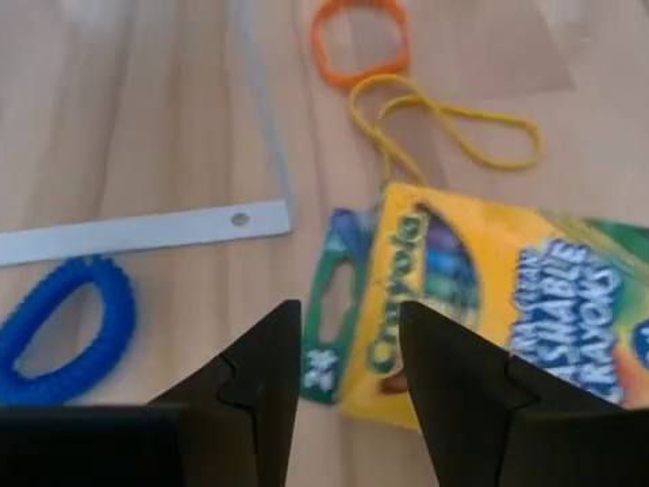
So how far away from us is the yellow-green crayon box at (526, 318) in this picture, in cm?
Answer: 12.9 cm.
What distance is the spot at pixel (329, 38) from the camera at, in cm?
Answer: 21.7 cm.
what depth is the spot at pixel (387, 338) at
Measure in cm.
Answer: 12.2 cm.
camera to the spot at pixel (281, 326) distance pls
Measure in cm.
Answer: 8.9 cm.
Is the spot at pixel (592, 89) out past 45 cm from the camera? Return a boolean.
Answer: False
